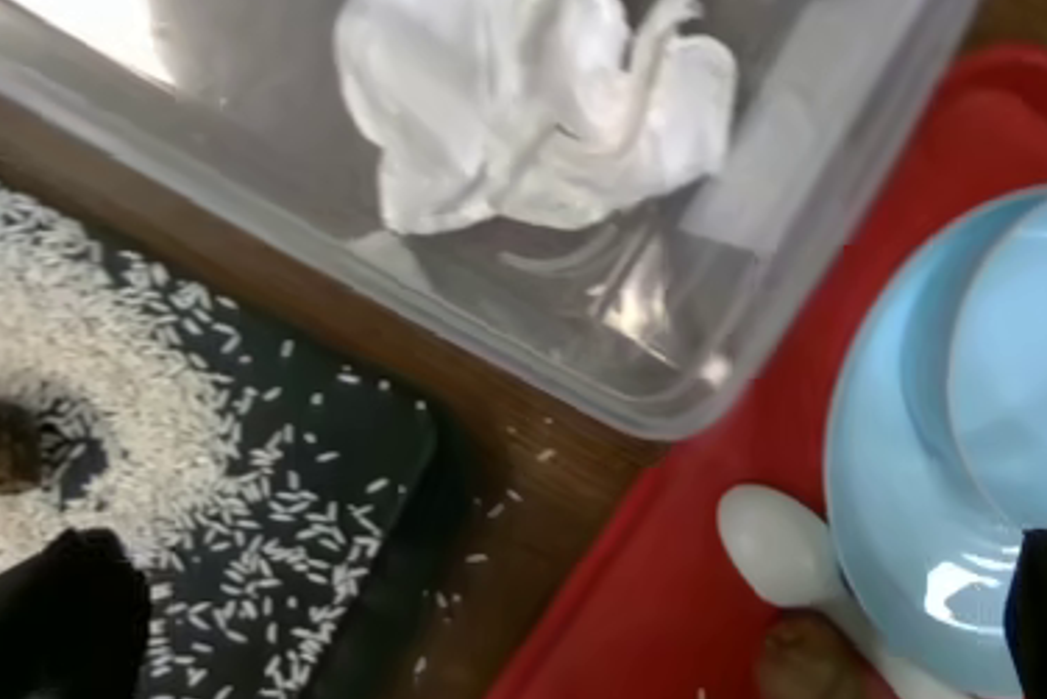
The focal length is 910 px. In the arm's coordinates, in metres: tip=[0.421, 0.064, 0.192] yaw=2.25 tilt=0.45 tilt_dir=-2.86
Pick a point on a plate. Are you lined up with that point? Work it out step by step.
Plate: at (889, 485)
Going straight down, the gripper lands at: (457, 337)
Error right in the picture ≈ 0.154 m
Error up in the picture ≈ -0.055 m
Picture right, in the arm's axes = (cos(yaw), sin(yaw)) = (cos(2.25), sin(2.25)) = (-0.628, 0.778)
Picture up, in the arm's axes = (-sin(yaw), cos(yaw)) = (-0.778, -0.628)
Move = error right * picture right + error up * picture up = 0.154 * (-0.628, 0.778) + (-0.055) * (-0.778, -0.628) = (-0.054, 0.154) m
New position = tip + move = (0.421, 0.064) + (-0.054, 0.154) = (0.367, 0.218) m
Distance to move = sqrt((-0.054)^2 + 0.154^2) = 0.163 m
Lined up (within 0.02 m)? 0.163 >= 0.02, so no
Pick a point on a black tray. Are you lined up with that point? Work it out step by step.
Black tray: at (327, 483)
Going straight down, the gripper lands at: (457, 337)
Error right in the picture ≈ -0.041 m
Error up in the picture ≈ -0.046 m
Picture right, in the arm's axes = (cos(yaw), sin(yaw)) = (cos(2.25), sin(2.25)) = (-0.628, 0.778)
Picture up, in the arm's axes = (-sin(yaw), cos(yaw)) = (-0.778, -0.628)
Move = error right * picture right + error up * picture up = -0.041 * (-0.628, 0.778) + (-0.046) * (-0.778, -0.628) = (0.062, -0.003) m
New position = tip + move = (0.421, 0.064) + (0.062, -0.003) = (0.483, 0.061) m
Distance to move = sqrt(0.062^2 + (-0.003)^2) = 0.062 m
Lined up (within 0.02 m)? 0.062 >= 0.02, so no
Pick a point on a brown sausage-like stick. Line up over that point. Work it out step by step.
Brown sausage-like stick: at (817, 675)
Going straight down, the gripper lands at: (457, 337)
Error right in the picture ≈ 0.117 m
Error up in the picture ≈ -0.110 m
Picture right, in the arm's axes = (cos(yaw), sin(yaw)) = (cos(2.25), sin(2.25)) = (-0.628, 0.778)
Picture up, in the arm's axes = (-sin(yaw), cos(yaw)) = (-0.778, -0.628)
Move = error right * picture right + error up * picture up = 0.117 * (-0.628, 0.778) + (-0.110) * (-0.778, -0.628) = (0.012, 0.160) m
New position = tip + move = (0.421, 0.064) + (0.012, 0.160) = (0.433, 0.224) m
Distance to move = sqrt(0.012^2 + 0.160^2) = 0.160 m
Already lined up (within 0.02 m)? 0.160 >= 0.02, so no
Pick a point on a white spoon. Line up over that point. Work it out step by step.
White spoon: at (783, 550)
Going straight down, the gripper lands at: (457, 337)
Error right in the picture ≈ 0.112 m
Error up in the picture ≈ -0.075 m
Picture right, in the arm's axes = (cos(yaw), sin(yaw)) = (cos(2.25), sin(2.25)) = (-0.628, 0.778)
Picture up, in the arm's axes = (-sin(yaw), cos(yaw)) = (-0.778, -0.628)
Move = error right * picture right + error up * picture up = 0.112 * (-0.628, 0.778) + (-0.075) * (-0.778, -0.628) = (-0.012, 0.134) m
New position = tip + move = (0.421, 0.064) + (-0.012, 0.134) = (0.409, 0.198) m
Distance to move = sqrt((-0.012)^2 + 0.134^2) = 0.135 m
Already lined up (within 0.02 m)? 0.135 >= 0.02, so no
